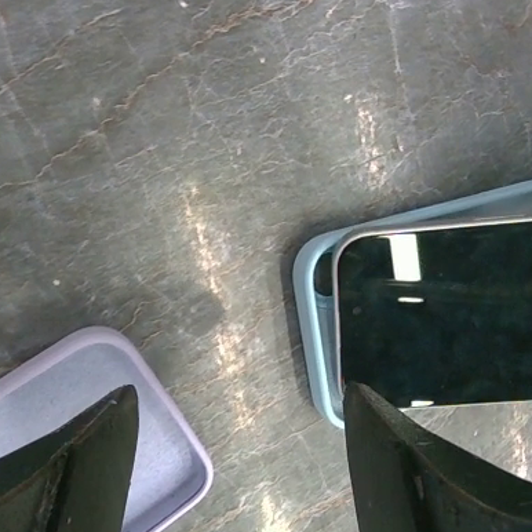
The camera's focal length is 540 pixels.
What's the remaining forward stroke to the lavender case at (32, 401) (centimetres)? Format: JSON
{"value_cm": 1.0}

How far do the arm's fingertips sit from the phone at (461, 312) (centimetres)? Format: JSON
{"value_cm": 9.1}

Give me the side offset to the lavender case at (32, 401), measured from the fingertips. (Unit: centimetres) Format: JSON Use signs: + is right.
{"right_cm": -6.5}

